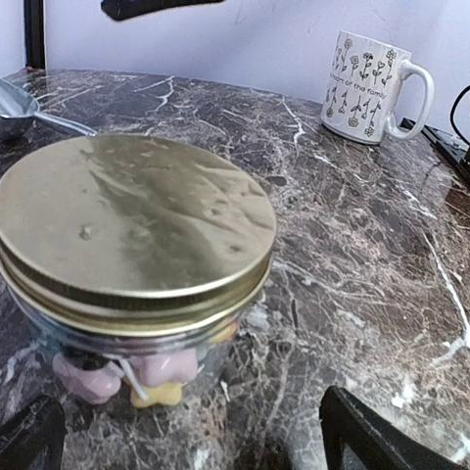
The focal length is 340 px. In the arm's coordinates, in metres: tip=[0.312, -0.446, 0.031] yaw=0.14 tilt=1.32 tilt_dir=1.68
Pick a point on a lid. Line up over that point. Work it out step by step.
Lid: at (131, 230)
Going straight down, the gripper lands at: (188, 434)
Error right in the picture ≈ -0.019 m
Error up in the picture ≈ 0.023 m
Picture right, in the arm's axes = (cos(yaw), sin(yaw)) = (cos(0.14), sin(0.14)) = (0.990, 0.140)
Picture up, in the arm's axes = (-sin(yaw), cos(yaw)) = (-0.140, 0.990)
Move = error right * picture right + error up * picture up = -0.019 * (0.990, 0.140) + 0.023 * (-0.140, 0.990) = (-0.022, 0.020) m
Target = tip + move = (0.312, -0.446) + (-0.022, 0.020) = (0.290, -0.426) m
Distance to move = sqrt((-0.022)^2 + 0.020^2) = 0.030 m
Lined up before moving (within 0.02 m)? 0.030 >= 0.02, so no
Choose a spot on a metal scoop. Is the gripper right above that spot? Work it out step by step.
Metal scoop: at (3, 110)
Going straight down, the gripper lands at: (188, 434)
Error right in the picture ≈ -0.165 m
Error up in the picture ≈ 0.230 m
Picture right, in the arm's axes = (cos(yaw), sin(yaw)) = (cos(0.14), sin(0.14)) = (0.990, 0.140)
Picture up, in the arm's axes = (-sin(yaw), cos(yaw)) = (-0.140, 0.990)
Move = error right * picture right + error up * picture up = -0.165 * (0.990, 0.140) + 0.230 * (-0.140, 0.990) = (-0.196, 0.205) m
Target = tip + move = (0.312, -0.446) + (-0.196, 0.205) = (0.116, -0.241) m
Distance to move = sqrt((-0.196)^2 + 0.205^2) = 0.284 m
Lined up (within 0.02 m)? 0.284 >= 0.02, so no
